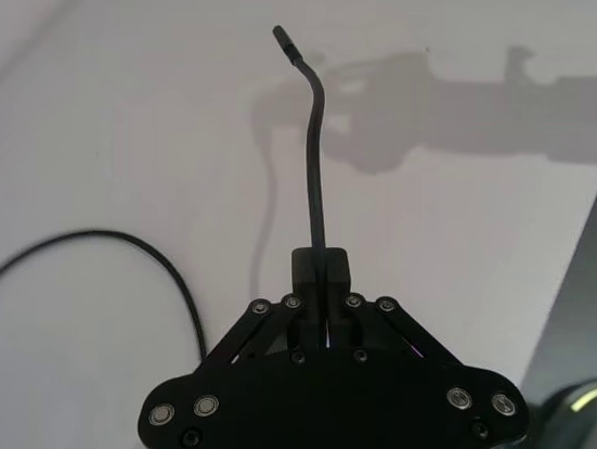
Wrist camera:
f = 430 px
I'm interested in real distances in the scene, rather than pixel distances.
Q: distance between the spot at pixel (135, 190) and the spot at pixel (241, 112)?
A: It's about 9.3 cm.
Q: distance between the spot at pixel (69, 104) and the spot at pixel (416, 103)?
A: It's about 26.5 cm.
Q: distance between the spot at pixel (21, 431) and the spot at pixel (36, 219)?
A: It's about 13.1 cm.
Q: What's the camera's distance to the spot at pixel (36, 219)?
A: Close to 28.5 cm.
